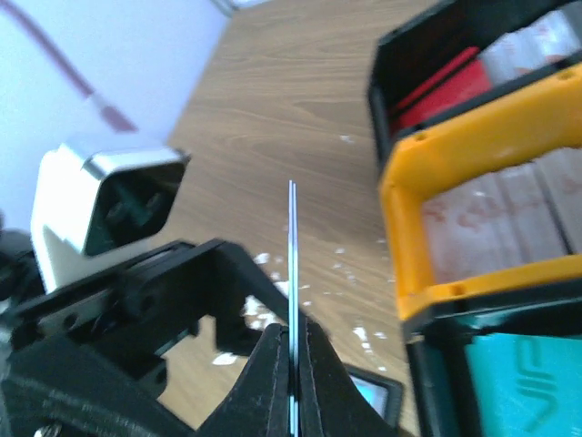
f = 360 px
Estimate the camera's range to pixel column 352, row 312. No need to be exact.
33 centimetres
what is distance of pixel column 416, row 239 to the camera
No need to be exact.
28 centimetres
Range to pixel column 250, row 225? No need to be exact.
47 centimetres
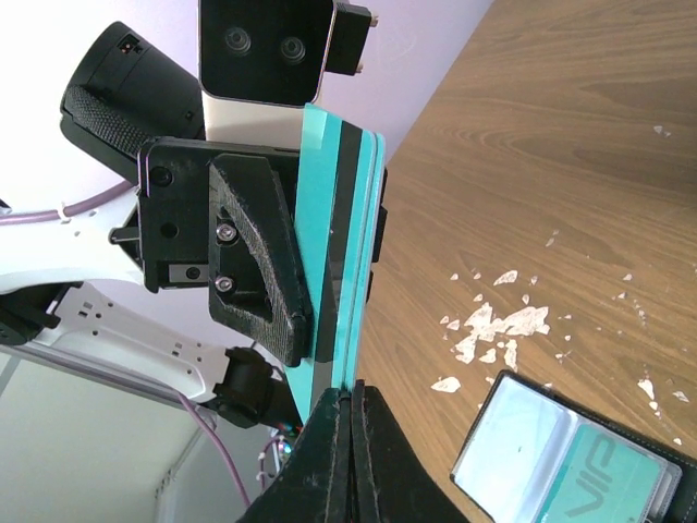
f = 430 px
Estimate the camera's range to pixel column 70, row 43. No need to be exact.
62 centimetres
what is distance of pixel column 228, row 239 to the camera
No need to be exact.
15 centimetres
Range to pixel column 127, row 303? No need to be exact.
79 centimetres
